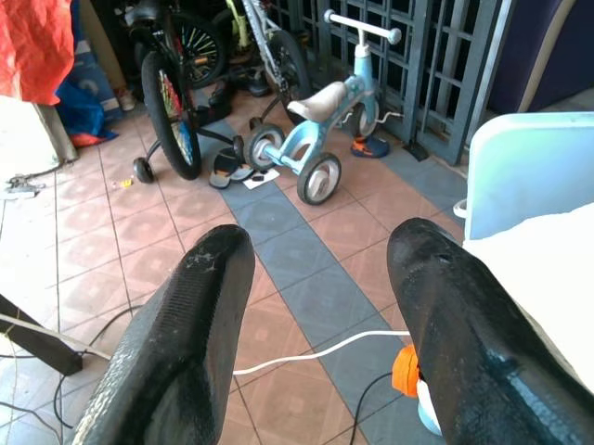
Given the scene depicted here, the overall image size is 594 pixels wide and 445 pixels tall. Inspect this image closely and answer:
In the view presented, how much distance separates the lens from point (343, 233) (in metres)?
1.131

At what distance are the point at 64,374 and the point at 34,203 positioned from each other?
2.632ft

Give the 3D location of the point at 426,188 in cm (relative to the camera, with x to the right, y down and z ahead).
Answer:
(40.8, -10.7, 121.5)

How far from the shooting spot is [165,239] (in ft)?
3.978

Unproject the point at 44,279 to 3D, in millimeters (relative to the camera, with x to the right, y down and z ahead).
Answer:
(-799, 180, 1166)

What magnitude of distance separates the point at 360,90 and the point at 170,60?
27.30 inches

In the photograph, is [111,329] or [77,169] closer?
[111,329]

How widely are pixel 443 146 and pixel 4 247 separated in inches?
60.89

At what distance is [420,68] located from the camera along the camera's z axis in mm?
1198

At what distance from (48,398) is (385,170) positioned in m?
1.158

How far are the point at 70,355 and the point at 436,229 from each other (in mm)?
1090

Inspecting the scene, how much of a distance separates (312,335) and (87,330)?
0.616 meters

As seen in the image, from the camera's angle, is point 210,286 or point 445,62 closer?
point 210,286

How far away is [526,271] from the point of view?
0.265m

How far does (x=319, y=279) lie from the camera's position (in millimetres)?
1032

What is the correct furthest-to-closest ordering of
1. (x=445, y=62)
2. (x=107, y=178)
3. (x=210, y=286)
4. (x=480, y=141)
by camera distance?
(x=107, y=178) > (x=445, y=62) > (x=480, y=141) > (x=210, y=286)

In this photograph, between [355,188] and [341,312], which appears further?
[355,188]

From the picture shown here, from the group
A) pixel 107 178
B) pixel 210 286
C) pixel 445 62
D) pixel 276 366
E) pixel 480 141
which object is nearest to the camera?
pixel 210 286

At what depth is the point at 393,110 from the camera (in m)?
1.400

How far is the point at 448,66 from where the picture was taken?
1.149m

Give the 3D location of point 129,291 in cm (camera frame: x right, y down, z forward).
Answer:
(-49.7, 20.3, 109.1)

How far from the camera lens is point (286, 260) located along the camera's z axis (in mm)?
1091

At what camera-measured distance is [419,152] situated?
1.326 meters
